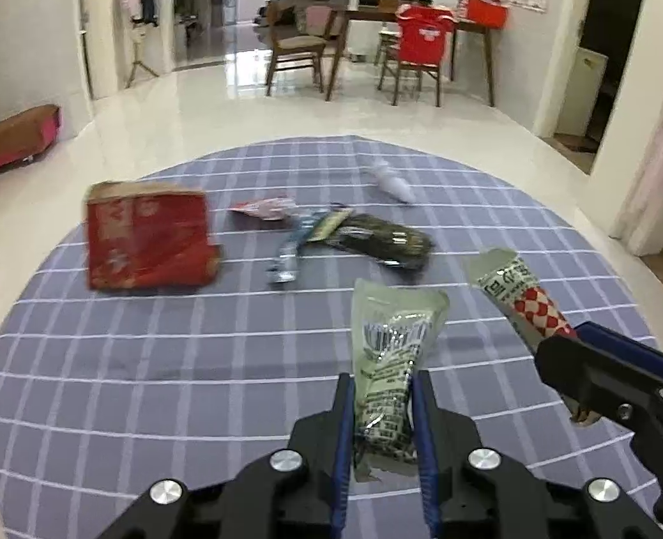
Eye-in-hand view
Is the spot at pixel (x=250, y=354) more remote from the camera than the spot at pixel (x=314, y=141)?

no

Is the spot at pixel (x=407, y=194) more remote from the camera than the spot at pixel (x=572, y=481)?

yes

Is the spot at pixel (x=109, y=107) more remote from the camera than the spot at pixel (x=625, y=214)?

yes

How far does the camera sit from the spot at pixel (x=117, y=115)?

about 108.1 inches

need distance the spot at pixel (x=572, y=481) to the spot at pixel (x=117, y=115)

about 138.6 inches

